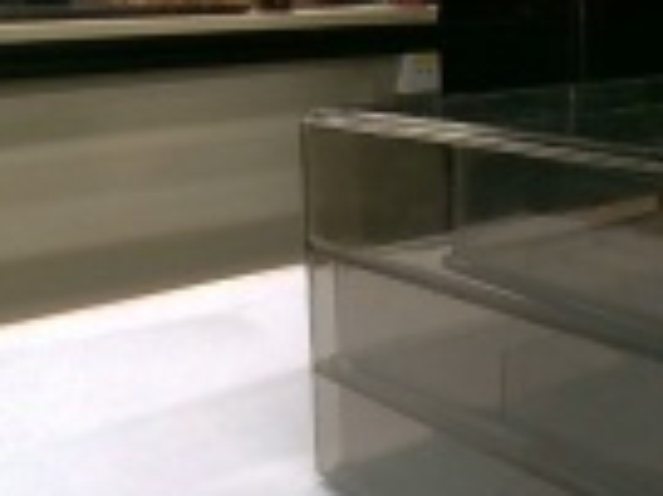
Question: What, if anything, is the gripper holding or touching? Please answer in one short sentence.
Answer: No gripper is visible in the photo, and nothing is seen being held.

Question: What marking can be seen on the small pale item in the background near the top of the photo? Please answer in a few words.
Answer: Small dark spots

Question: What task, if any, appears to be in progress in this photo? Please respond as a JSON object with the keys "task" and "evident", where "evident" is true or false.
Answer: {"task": null, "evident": false}

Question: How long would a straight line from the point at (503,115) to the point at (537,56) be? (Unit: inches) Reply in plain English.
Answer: Straight-line distance, the point at (503,115) to the point at (537,56): 45.0 in.

